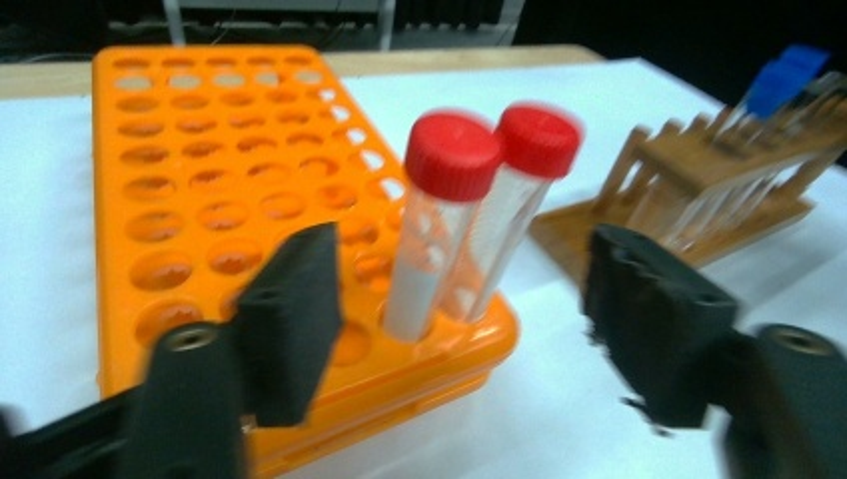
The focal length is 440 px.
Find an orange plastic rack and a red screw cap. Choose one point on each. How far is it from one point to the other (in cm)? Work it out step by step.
Orange plastic rack: pixel (242, 154), depth: about 19.3 cm
Red screw cap: pixel (454, 156), depth: about 8.9 cm
Difference across the image: about 9.0 cm
Depth difference = 19.3 - 8.9 = 10.4 cm
Straight-line distance = sqrt(difference across the image^2 + depth difference^2) = sqrt(9.0^2 + 10.4^2) = 13.8 cm
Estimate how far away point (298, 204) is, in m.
0.179
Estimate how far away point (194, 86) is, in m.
0.230
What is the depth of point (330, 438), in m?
0.137
